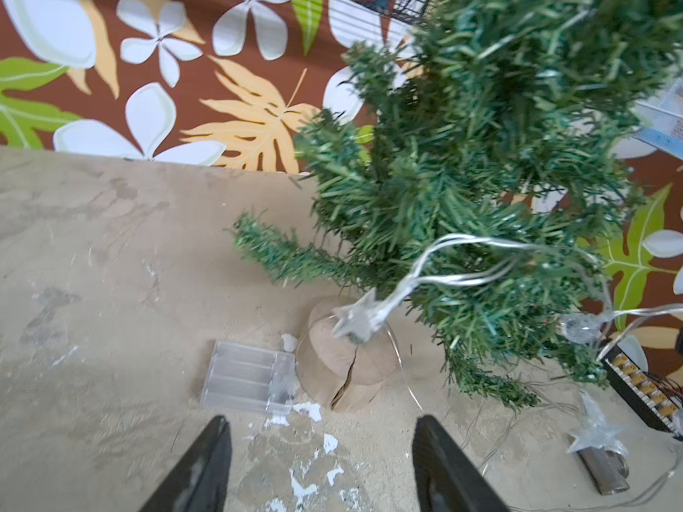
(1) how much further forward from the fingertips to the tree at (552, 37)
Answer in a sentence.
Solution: Looking down the gripper's axis, the fingertips are behind the tree at (552, 37) by 9.7 centimeters.
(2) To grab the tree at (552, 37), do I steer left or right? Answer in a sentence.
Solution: The lateral correction needed for the tree at (552, 37) is to the right.
